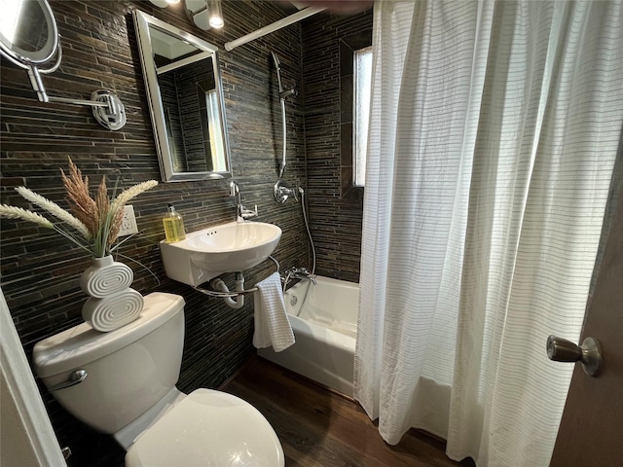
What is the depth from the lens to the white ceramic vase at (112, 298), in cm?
77.0
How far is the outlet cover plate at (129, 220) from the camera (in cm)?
97.4
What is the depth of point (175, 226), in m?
1.078
